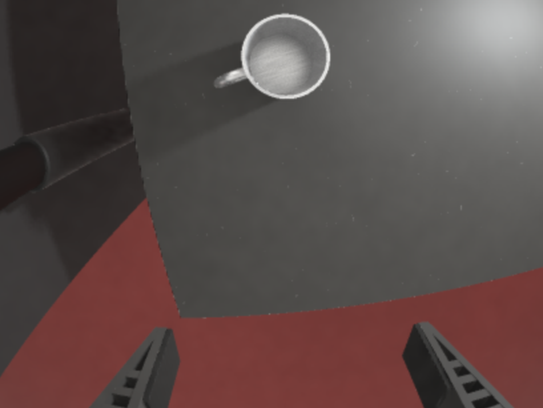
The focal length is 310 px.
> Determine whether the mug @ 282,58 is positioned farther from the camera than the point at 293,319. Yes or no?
No.
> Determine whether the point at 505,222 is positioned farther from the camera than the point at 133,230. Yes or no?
No.
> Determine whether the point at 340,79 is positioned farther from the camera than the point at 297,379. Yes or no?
No.
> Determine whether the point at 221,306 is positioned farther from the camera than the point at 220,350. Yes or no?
No.
